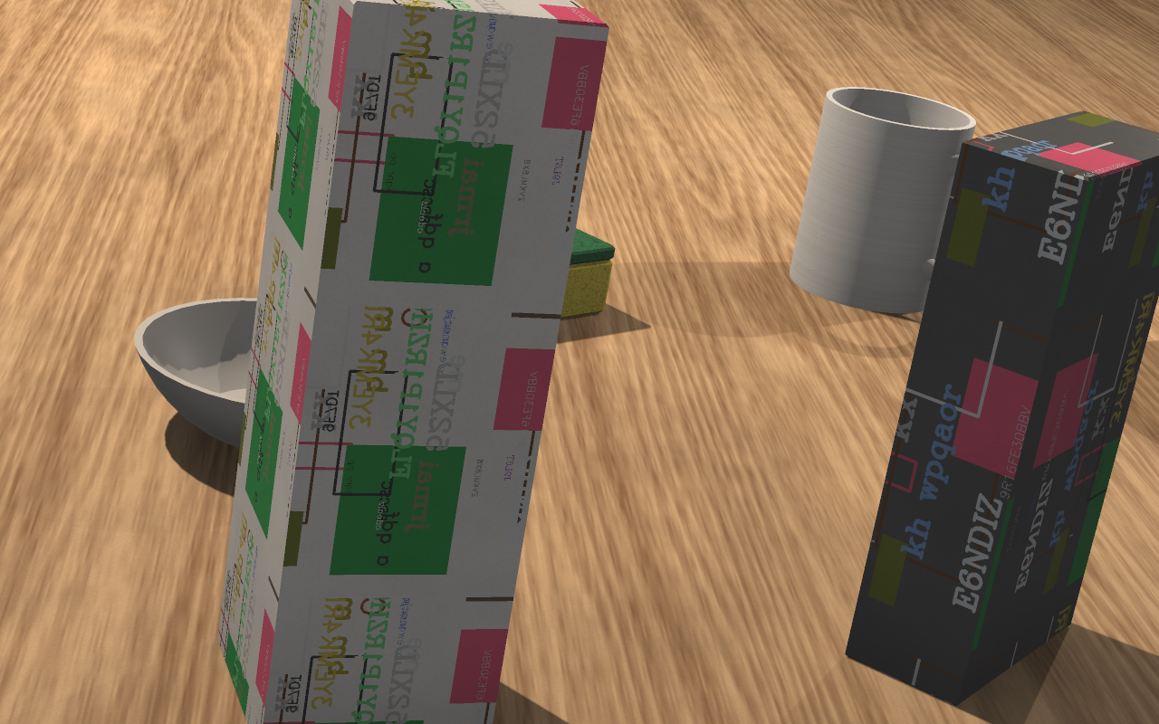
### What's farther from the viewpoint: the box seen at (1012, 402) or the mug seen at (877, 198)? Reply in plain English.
Given the box seen at (1012, 402) and the mug seen at (877, 198), the farther one from the lens is the mug.

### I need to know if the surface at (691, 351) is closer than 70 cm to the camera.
no

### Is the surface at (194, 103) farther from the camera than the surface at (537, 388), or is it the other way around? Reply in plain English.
Seen from the camera, of the surface at (194, 103) and the surface at (537, 388) the further one is the surface at (194, 103).

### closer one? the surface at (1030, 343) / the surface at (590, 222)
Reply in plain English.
Of the surface at (1030, 343) and the surface at (590, 222), the camera is closer to the surface at (1030, 343).

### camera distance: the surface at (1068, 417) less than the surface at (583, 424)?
yes

